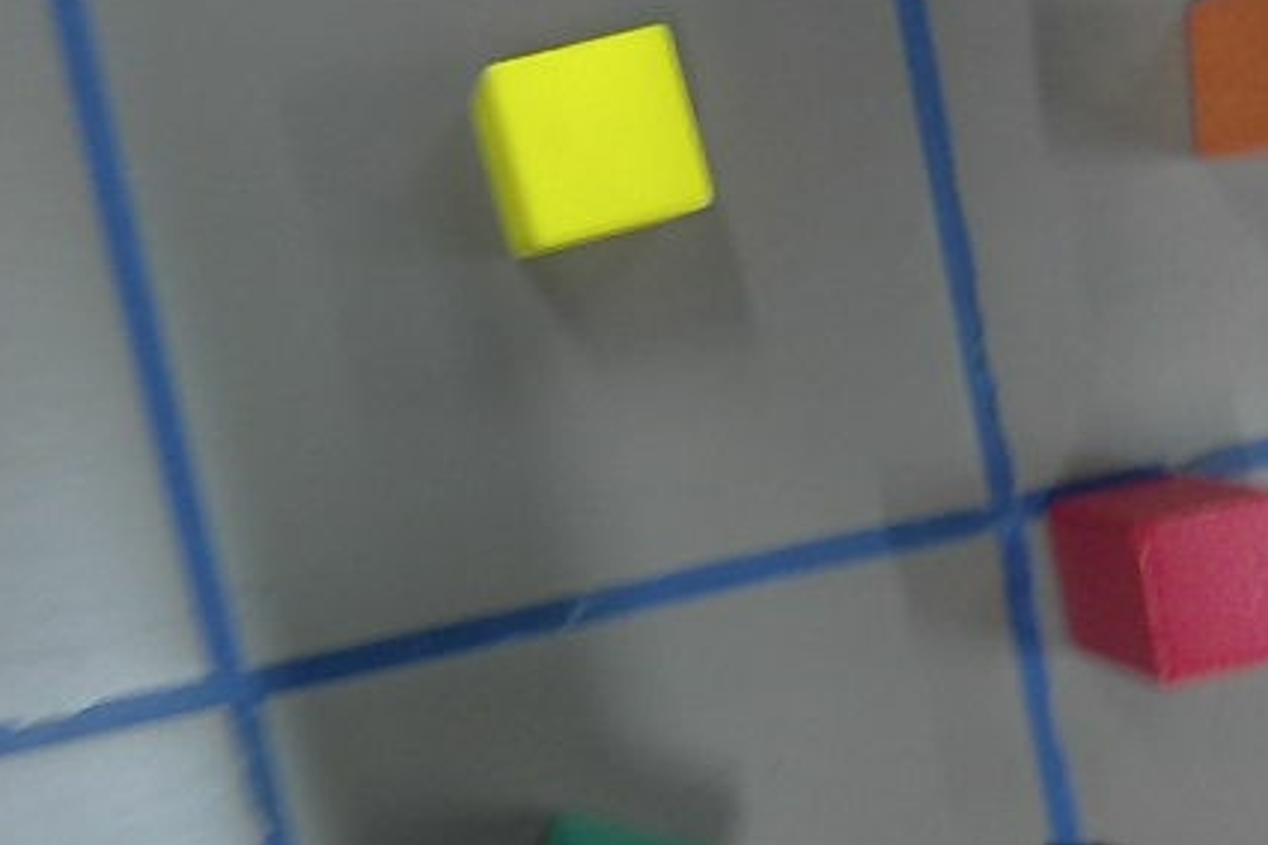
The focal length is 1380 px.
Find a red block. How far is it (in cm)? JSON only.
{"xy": [1183, 569], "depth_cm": 38.1}
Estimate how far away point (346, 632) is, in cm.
40.5
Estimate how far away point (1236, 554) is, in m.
0.383
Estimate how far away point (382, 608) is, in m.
0.406
